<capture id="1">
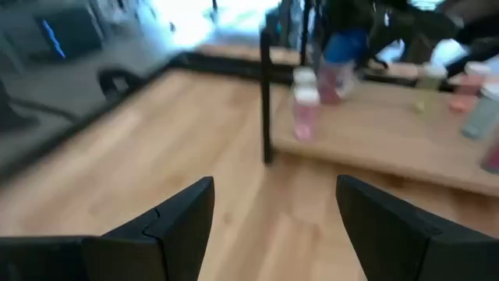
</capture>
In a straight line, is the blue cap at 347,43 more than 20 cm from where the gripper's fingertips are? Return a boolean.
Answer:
True
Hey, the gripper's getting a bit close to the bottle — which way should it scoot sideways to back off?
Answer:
left
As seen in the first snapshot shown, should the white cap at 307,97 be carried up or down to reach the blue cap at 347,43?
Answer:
up
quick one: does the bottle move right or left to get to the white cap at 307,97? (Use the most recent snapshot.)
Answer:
left
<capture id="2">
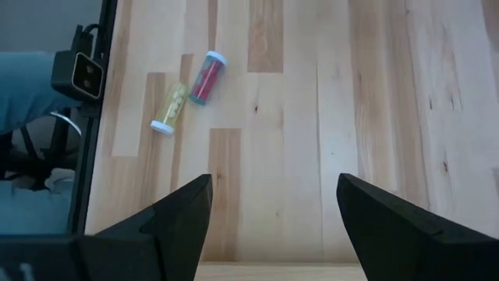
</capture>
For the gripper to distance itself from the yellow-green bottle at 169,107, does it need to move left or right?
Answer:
right
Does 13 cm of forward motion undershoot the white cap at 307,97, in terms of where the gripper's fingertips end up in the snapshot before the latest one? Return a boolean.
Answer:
True
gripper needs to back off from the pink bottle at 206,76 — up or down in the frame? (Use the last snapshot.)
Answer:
down
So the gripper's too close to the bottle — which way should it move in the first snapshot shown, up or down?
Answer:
down
